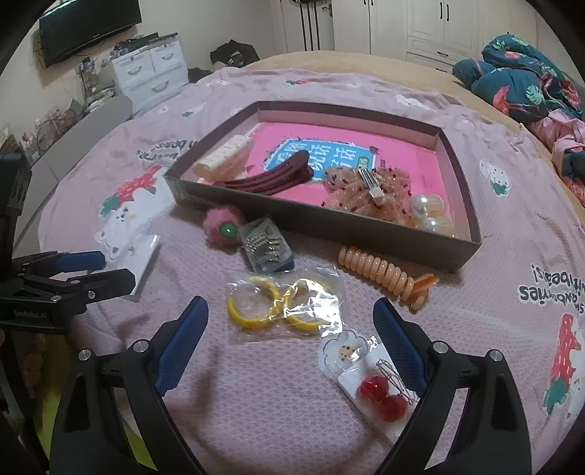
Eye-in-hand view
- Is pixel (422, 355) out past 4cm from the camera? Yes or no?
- yes
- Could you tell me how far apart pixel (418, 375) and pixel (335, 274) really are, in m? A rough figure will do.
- 0.11m
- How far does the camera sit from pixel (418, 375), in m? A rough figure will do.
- 0.06m
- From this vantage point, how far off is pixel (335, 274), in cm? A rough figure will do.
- 17cm
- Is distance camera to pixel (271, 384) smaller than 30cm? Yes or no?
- yes
